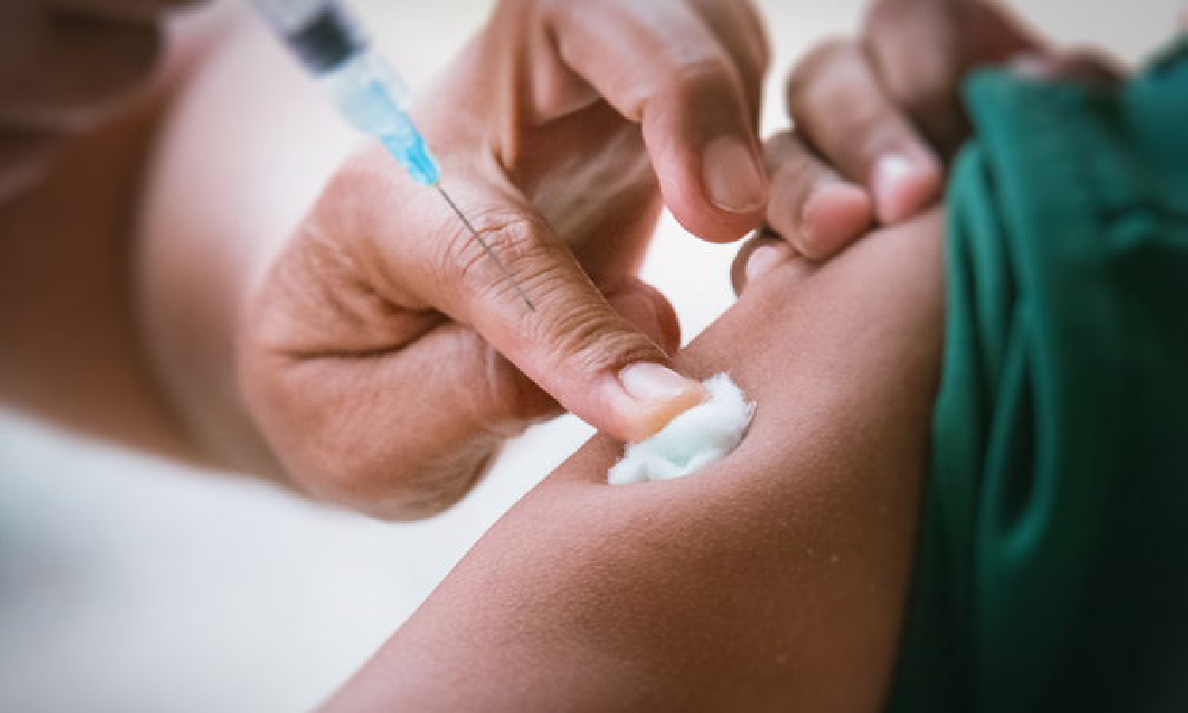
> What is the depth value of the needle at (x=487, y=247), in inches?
6.3 in
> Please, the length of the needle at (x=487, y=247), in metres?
0.028 m
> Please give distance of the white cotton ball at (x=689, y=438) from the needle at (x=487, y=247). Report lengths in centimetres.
5.5 cm
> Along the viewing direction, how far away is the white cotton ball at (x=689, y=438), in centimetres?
18.0 cm
